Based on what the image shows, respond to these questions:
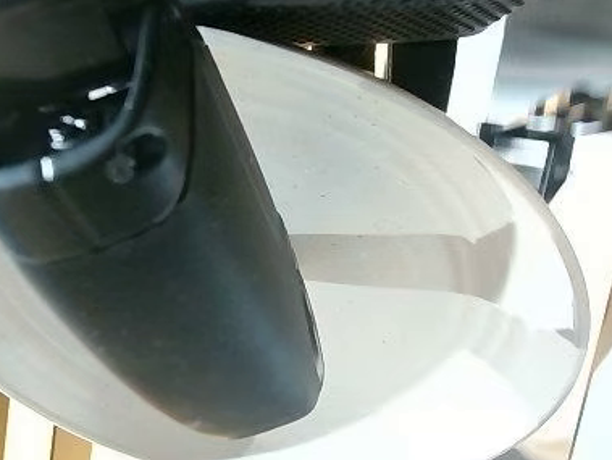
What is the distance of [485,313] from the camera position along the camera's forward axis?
0.129 meters

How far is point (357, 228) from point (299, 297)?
0.161 ft

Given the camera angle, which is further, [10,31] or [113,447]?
[113,447]

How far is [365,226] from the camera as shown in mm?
124

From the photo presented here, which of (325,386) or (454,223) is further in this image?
(325,386)

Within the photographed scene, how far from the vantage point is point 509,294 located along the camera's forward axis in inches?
4.76

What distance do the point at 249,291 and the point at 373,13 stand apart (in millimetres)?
40

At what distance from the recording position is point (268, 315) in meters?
0.072

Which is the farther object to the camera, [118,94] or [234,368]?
[234,368]

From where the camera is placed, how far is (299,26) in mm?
68

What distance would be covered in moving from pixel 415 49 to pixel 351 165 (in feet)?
0.097

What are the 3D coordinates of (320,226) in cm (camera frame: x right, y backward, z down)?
(0.4, -12.9, -0.1)

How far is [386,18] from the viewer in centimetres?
6.6

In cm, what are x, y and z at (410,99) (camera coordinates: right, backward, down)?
(1.9, -8.8, -2.3)

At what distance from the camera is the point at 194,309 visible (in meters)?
0.066

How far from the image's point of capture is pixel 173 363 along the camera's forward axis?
0.072 meters

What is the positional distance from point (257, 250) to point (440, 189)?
2.13 inches

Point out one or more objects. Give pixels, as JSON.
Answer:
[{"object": "plate", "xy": [435, 294]}]
